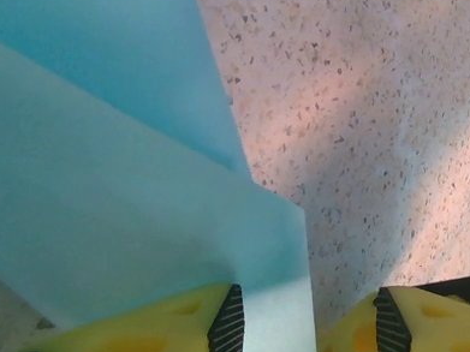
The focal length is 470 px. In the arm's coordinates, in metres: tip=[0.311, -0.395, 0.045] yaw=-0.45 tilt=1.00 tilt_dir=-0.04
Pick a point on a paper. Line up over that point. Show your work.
Paper: pixel (96, 216)
Spot straight below the gripper: (242, 282)
Offset right in the picture ≈ -0.029 m
Offset up in the picture ≈ 0.021 m
Picture right, in the arm's axes = (cos(yaw), sin(yaw)) = (cos(-0.45), sin(-0.45)) = (0.900, -0.435)
Picture up, in the arm's axes = (-sin(yaw), cos(yaw)) = (0.435, 0.900)
Move = offset right × picture right + offset up × picture up = -0.029 × (0.900, -0.435) + 0.021 × (0.435, 0.900) = (-0.017, 0.032) m
Target = tip + move = (0.311, -0.395) + (-0.017, 0.032) = (0.294, -0.363) m
Distance to move = √((-0.017)² + 0.032²) = 0.036 m
Lined up to begin with (within 0.02 m)? 0.036 ≥ 0.02, so no
